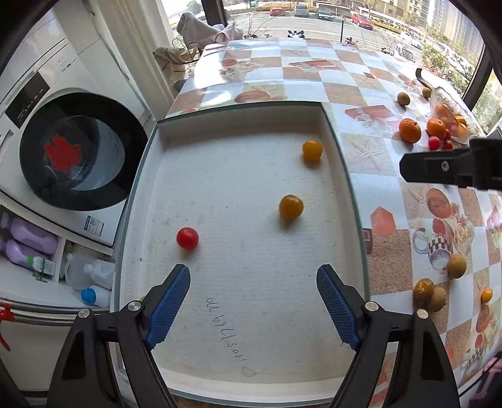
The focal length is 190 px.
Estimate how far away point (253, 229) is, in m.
0.17
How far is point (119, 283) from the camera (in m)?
0.14
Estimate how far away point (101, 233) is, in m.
0.70
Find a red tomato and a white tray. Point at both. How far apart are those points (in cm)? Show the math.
Red tomato: pixel (187, 237), depth ~ 16.2 cm
White tray: pixel (216, 172), depth ~ 20.5 cm
Offset across the image ~ 6.8 cm
Depth offset = 20.5 - 16.2 = 4.3 cm
Total distance = sqrt(offset across the image**2 + depth offset**2) = sqrt(6.8**2 + 4.3**2) = 8.0 cm
